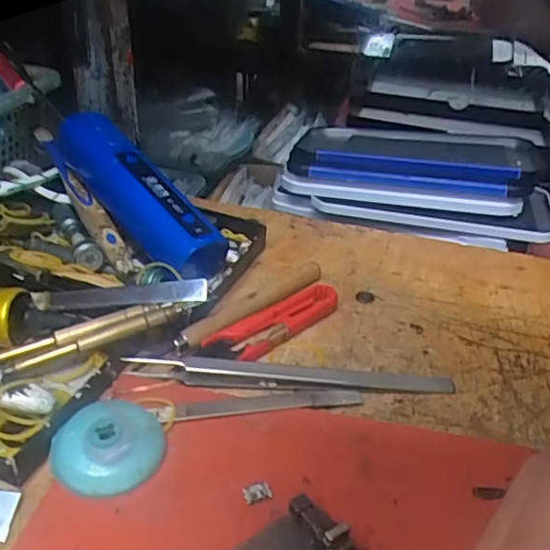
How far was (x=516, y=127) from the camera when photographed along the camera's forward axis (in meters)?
0.534

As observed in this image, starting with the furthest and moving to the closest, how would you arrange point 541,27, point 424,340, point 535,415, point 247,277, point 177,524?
point 541,27, point 247,277, point 424,340, point 535,415, point 177,524

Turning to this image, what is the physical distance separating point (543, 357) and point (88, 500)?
232 mm

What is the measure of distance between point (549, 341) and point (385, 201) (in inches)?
5.92

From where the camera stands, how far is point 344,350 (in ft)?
1.007

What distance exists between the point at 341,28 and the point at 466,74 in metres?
0.190

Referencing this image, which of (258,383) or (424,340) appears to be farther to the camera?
(424,340)

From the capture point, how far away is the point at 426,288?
13.89 inches

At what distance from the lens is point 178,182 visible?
26.22 inches

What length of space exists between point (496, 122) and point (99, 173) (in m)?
0.369

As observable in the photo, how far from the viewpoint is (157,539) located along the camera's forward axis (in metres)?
0.213

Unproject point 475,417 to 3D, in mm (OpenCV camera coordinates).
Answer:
(93, 66, 273)

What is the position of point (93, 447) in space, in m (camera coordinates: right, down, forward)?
(-0.071, 0.068, 0.230)

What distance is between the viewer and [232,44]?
2.499 ft

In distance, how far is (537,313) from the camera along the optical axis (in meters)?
0.336

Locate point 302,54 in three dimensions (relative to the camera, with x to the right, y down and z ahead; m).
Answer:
(0.034, -0.274, 0.730)

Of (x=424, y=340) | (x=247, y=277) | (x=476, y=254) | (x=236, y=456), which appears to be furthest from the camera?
(x=476, y=254)

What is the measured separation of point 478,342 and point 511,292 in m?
0.056

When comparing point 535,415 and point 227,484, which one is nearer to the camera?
point 227,484

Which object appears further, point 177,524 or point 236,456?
point 236,456

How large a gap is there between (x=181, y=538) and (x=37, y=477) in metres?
0.066

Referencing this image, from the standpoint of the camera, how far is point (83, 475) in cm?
22.5

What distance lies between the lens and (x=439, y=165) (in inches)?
15.58
